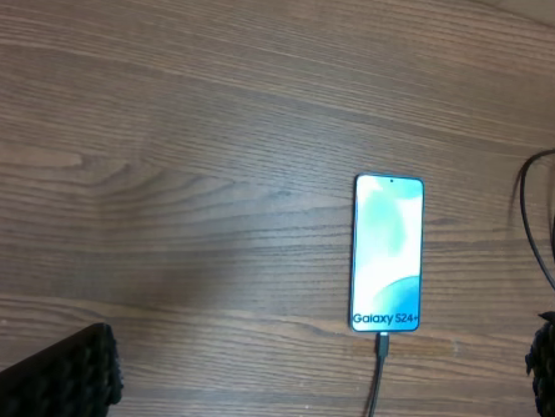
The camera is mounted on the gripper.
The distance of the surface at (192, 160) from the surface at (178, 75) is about 8.0 centimeters.
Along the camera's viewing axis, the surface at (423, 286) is 41.8 centimeters out.
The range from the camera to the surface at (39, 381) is 7.5 centimeters.
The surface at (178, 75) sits 38.4 centimeters from the camera.
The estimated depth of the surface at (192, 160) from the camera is 38.3 centimeters.
